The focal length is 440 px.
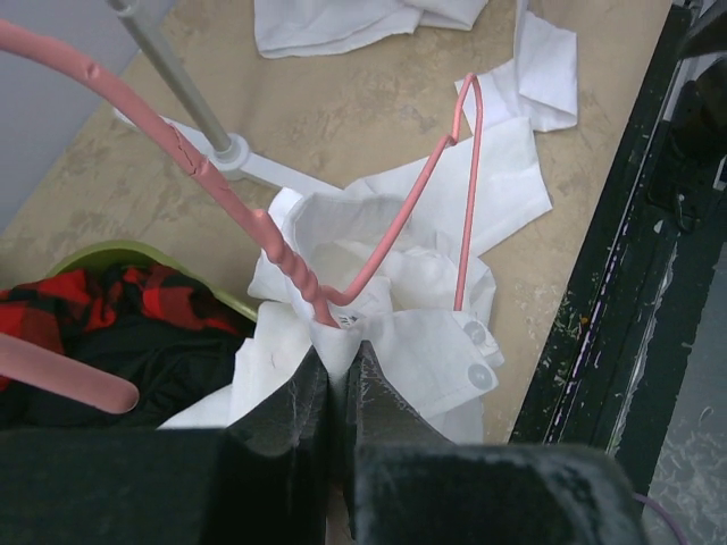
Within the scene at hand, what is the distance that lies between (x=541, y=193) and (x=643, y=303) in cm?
18.0

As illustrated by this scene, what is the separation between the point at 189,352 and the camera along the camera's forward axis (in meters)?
0.334

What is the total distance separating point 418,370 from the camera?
174 mm

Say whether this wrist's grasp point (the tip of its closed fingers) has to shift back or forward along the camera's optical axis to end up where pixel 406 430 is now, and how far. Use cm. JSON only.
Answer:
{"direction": "back", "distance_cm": 11.5}

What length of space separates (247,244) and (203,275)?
0.218 feet

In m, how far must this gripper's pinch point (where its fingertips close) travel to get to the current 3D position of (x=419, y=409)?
0.041

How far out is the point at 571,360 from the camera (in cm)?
51.4

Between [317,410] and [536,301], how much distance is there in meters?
0.495

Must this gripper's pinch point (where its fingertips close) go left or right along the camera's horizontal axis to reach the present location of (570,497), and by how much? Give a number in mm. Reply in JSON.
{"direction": "right", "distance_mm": 22}

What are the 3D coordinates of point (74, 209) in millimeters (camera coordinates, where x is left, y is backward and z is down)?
(402, -596, -91)

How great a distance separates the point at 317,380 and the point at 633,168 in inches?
24.33

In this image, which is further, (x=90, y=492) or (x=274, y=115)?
(x=274, y=115)

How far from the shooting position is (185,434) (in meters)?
0.032

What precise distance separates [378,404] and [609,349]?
0.507 metres

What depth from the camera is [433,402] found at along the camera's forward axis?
17.2 centimetres

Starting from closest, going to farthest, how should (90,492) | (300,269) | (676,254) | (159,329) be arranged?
(90,492)
(300,269)
(159,329)
(676,254)

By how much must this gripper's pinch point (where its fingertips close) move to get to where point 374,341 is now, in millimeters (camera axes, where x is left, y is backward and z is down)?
(-10, -11, -2)

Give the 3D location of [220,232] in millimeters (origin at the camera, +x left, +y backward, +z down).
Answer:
(194, -577, -58)

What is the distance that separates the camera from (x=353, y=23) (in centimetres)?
64.6

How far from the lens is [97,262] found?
39.9 centimetres

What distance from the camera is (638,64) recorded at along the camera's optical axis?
0.623 m

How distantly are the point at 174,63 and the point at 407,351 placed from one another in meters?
0.401

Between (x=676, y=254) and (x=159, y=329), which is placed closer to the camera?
(x=159, y=329)

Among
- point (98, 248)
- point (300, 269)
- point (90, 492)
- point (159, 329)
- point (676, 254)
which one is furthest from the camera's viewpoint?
point (676, 254)

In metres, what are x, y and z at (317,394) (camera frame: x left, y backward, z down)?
(0.011, -0.095, 0.025)

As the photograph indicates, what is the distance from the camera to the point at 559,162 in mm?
584

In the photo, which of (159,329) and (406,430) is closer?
(406,430)
